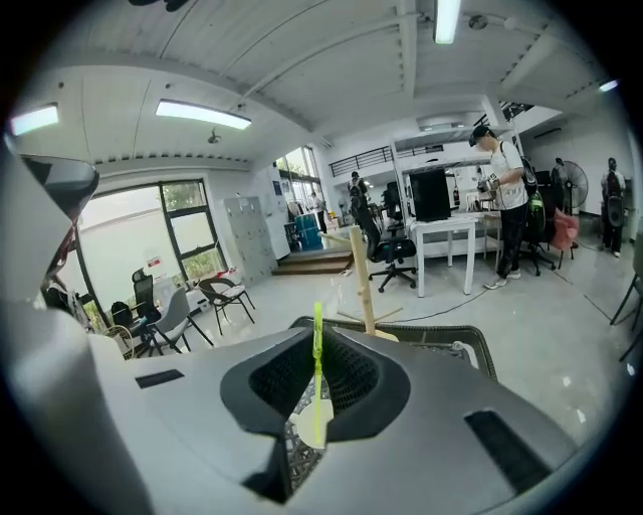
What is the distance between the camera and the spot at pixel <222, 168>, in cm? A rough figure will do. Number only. 267
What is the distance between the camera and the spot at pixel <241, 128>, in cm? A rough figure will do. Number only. 153
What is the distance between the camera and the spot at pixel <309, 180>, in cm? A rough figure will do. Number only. 582
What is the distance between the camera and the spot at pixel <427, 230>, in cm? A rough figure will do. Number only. 118
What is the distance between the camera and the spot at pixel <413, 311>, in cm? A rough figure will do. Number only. 125
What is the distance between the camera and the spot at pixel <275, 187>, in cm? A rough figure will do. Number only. 421
